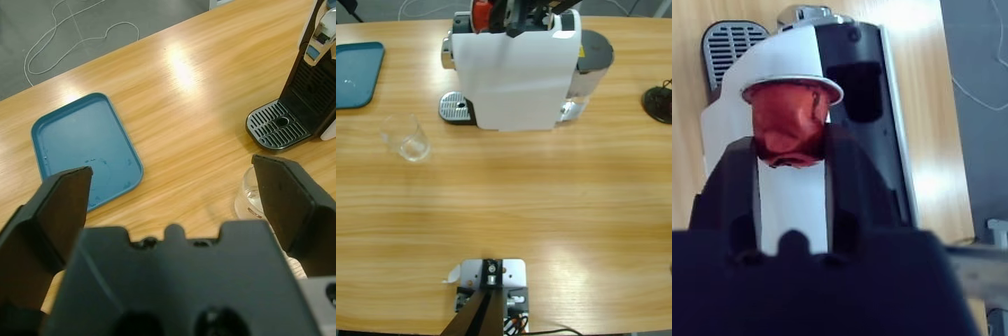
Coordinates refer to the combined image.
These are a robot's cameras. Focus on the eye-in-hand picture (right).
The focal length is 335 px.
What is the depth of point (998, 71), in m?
1.798
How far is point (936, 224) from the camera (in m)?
0.525
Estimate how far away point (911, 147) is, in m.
0.507
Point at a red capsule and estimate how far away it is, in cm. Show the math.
Position in the image: (791, 124)
Edge pixels: (787, 81), (790, 164)
Size in pixels = sqrt((790 - 787)^2 + (164 - 81)^2) = 83 px
Physical size: about 2.9 cm
Distance from the camera = focal length * physical size / size in pixels = 335 * 2.9 / 83 = 11.7 cm
